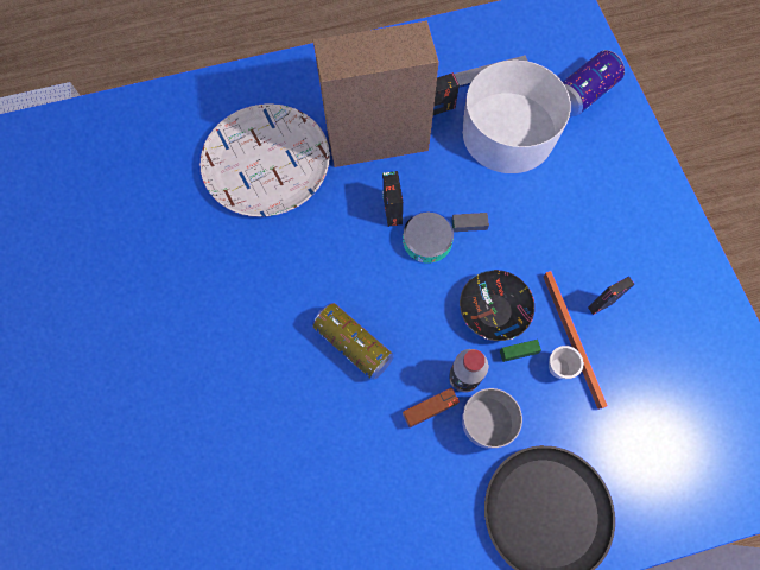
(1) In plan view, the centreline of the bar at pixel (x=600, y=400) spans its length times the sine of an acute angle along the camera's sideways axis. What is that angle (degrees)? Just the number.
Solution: 14
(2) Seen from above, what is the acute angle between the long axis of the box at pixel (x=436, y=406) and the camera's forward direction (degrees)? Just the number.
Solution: 66
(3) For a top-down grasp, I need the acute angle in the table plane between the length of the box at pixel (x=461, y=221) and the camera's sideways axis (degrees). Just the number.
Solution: 4
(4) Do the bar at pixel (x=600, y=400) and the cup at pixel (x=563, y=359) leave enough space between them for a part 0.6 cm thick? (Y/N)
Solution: Y
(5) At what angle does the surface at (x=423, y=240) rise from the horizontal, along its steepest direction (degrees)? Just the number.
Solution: 0
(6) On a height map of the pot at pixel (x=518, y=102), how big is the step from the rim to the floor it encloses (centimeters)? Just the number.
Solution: 8.5
